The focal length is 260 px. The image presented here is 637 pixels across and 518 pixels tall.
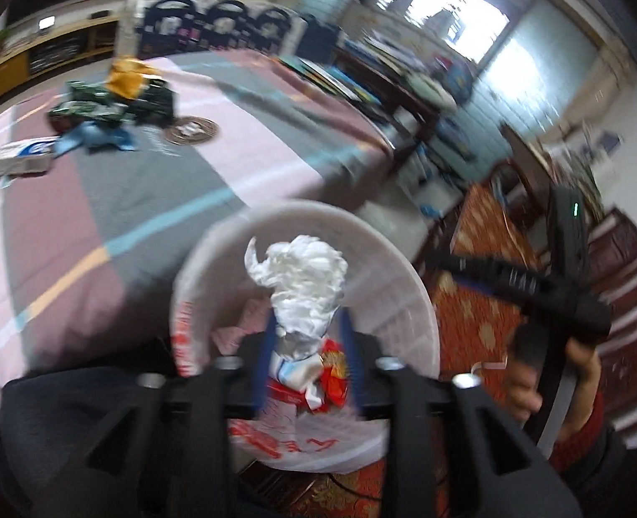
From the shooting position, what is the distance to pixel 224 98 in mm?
372

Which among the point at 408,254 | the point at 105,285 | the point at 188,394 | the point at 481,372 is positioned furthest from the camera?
the point at 408,254

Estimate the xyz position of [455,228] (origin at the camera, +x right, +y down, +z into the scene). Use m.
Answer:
(0.416, -0.089, 0.693)

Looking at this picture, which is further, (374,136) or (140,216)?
(374,136)

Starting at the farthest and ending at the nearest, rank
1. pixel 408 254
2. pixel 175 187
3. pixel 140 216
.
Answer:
1. pixel 408 254
2. pixel 175 187
3. pixel 140 216

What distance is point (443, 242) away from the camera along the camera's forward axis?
79.5 cm

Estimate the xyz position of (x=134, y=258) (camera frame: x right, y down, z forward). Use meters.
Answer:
(-0.162, 0.000, 0.184)

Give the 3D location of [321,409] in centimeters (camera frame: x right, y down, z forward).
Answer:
(0.6, 21.3, 32.0)

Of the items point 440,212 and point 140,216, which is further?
point 440,212

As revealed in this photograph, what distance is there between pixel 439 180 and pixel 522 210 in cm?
100.2

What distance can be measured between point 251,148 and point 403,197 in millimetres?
1242

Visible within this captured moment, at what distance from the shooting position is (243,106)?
1.236 feet

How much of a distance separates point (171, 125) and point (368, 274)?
35.2 centimetres

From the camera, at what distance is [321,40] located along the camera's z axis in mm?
1614

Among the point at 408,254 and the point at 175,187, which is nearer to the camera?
the point at 175,187

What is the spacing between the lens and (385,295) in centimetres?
33.4

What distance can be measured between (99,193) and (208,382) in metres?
0.26

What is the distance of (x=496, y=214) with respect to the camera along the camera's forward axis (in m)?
0.93

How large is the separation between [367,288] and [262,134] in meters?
0.28

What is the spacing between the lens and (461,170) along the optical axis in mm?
1974

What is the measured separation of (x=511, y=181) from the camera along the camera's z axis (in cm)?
138.8

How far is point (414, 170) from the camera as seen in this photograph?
1.72 m

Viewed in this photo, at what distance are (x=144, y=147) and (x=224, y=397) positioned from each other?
0.32m
